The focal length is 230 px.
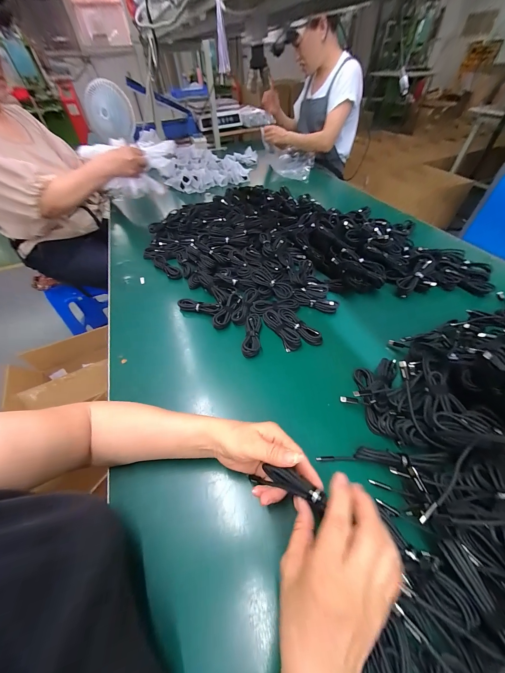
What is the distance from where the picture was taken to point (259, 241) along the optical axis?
665 millimetres

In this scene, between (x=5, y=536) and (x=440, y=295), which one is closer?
(x=5, y=536)

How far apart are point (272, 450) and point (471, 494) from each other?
0.233m

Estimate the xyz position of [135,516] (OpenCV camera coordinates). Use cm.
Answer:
(-16.4, 25.0, 32.7)

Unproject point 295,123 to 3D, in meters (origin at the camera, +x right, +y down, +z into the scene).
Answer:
(0.251, -1.250, 1.379)

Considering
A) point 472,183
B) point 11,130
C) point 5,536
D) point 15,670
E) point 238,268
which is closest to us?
point 15,670

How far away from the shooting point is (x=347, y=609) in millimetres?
161

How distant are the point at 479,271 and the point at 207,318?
2.181 ft

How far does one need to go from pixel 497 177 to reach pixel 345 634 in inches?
100.34

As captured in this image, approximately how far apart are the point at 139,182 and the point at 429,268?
0.868 m

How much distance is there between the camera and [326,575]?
0.561 ft

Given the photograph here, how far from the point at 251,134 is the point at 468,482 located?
2.147 metres

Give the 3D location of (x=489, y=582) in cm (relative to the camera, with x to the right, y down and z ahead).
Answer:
(23.2, 24.1, 23.0)

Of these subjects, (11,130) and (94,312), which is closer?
(11,130)

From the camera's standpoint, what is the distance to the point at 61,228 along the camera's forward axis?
81.9 cm

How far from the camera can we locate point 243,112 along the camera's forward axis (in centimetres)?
160.6

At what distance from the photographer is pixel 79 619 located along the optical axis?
0.176 m

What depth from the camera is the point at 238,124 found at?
1607 millimetres

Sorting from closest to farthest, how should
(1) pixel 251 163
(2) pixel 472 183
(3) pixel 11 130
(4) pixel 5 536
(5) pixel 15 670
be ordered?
1. (5) pixel 15 670
2. (4) pixel 5 536
3. (3) pixel 11 130
4. (1) pixel 251 163
5. (2) pixel 472 183

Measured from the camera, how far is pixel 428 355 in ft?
1.119

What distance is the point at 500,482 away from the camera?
251mm

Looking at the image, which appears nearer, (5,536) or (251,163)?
(5,536)

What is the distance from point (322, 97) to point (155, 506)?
1.645m
